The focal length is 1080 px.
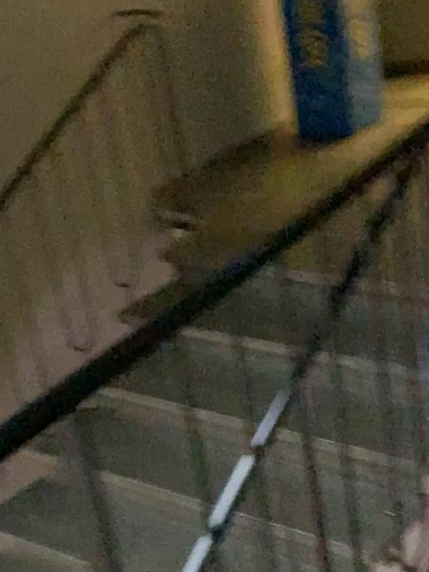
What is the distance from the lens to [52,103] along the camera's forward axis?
15.8ft

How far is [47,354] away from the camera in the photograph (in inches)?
174

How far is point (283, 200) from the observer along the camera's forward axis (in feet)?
16.1

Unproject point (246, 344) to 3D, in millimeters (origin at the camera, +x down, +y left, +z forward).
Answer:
(214, -120, 3980)

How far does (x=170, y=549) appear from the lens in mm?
3405

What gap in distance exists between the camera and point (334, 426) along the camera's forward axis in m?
3.61

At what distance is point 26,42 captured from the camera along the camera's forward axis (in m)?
4.67

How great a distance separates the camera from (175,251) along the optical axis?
4.71m

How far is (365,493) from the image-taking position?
3398mm

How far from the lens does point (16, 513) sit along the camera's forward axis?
4.02 m
